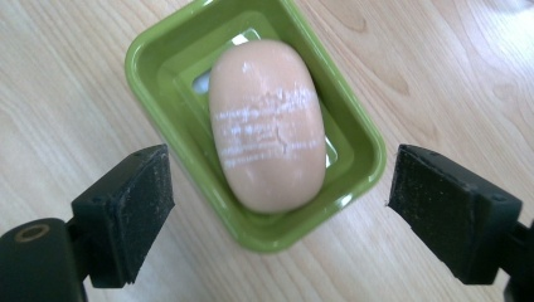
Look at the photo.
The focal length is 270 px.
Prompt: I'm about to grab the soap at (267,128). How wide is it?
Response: Roughly 5.2cm.

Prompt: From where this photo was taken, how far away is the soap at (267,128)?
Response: That's 12.8cm.

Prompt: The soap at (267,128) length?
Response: I'd say 8.6cm.

